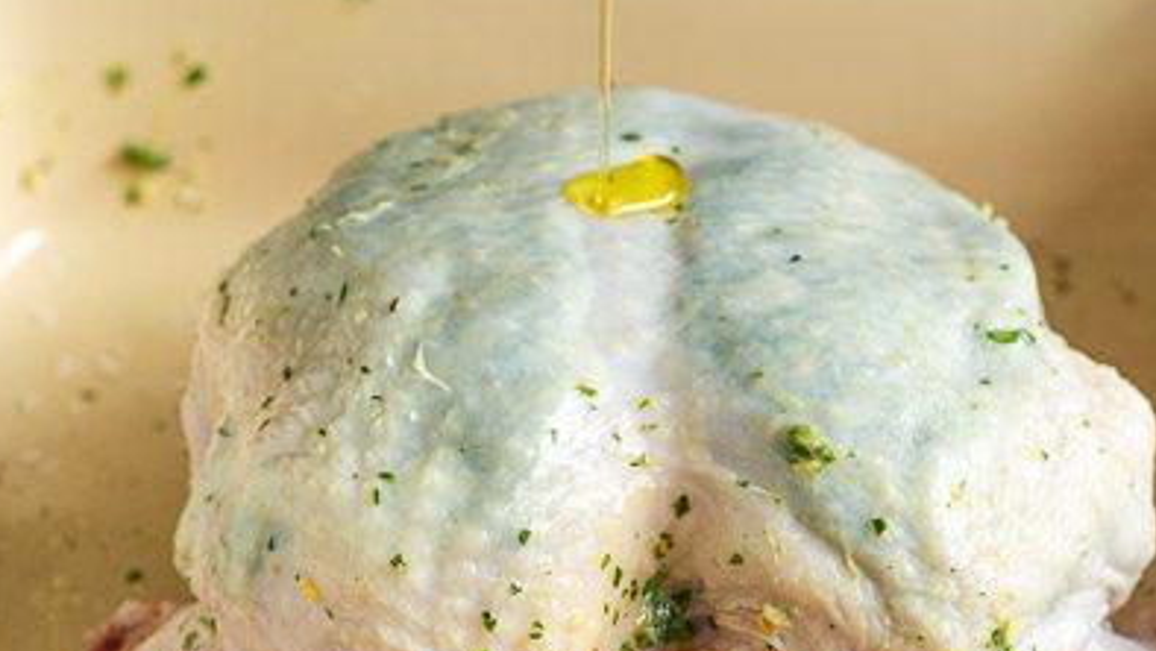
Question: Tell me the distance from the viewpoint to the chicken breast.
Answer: about 78.4cm

